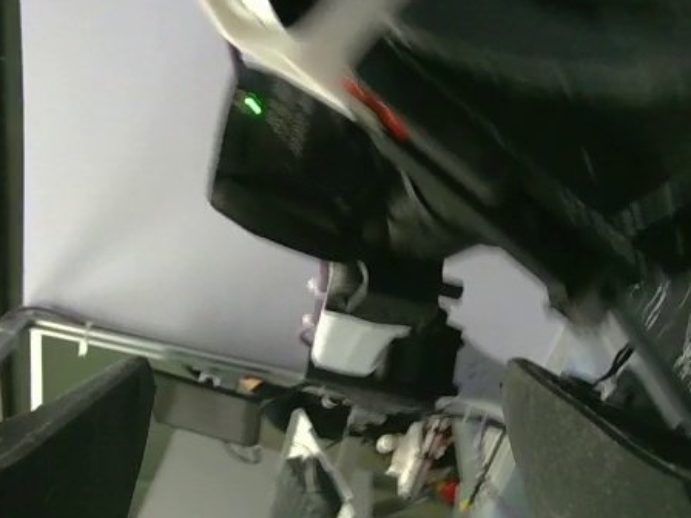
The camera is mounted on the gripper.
depth from camera for point (392, 319)
[A] 21.0 cm
[B] 31.1 cm
[C] 46.2 cm
[D] 14.1 cm
-> [B]
Camera-wise, point (435, 154) or point (219, 495), which is closer?
[A] point (219, 495)
[B] point (435, 154)
-> [B]
i need the depth for point (141, 122)
[A] 63.5 cm
[B] 90.5 cm
-> [B]
